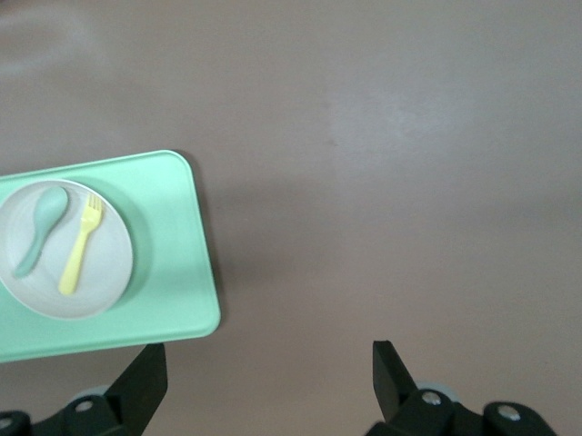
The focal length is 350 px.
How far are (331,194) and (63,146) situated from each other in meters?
0.372

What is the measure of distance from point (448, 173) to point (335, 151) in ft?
0.499

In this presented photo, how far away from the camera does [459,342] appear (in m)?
0.497

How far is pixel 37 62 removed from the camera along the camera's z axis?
1.508 feet

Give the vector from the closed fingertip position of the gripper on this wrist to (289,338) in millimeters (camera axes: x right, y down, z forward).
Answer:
(6, 112, 344)

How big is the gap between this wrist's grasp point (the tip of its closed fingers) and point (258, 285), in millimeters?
337

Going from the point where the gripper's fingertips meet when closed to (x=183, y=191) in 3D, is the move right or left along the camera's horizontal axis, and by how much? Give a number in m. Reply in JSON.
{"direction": "left", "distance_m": 0.138}

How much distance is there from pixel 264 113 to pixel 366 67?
0.142 meters

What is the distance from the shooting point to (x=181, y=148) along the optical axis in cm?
47.0

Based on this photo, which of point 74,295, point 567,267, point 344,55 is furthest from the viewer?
point 74,295

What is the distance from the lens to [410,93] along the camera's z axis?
446mm

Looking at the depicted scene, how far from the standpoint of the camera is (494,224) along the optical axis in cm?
46.8

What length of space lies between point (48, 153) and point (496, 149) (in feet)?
1.970

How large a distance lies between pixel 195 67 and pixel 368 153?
25.0 centimetres

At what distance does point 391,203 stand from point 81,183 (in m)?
0.410

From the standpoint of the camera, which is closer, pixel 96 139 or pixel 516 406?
pixel 516 406

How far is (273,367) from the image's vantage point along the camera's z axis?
51.6cm

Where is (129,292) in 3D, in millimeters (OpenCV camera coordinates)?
(-235, 105, 504)

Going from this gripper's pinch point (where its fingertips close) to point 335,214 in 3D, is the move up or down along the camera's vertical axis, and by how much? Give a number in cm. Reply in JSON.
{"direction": "up", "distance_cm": 6.6}

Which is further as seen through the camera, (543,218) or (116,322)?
(116,322)

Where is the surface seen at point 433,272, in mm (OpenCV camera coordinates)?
(193, 72, 482)

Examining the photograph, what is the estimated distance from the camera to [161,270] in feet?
1.628

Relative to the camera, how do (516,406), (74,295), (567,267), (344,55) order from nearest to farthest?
(516,406)
(344,55)
(567,267)
(74,295)

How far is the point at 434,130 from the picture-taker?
452mm

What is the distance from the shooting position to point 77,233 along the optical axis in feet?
1.606

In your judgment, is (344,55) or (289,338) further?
(289,338)

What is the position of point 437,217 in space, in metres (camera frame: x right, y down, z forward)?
(0.194, -0.003, 0.470)
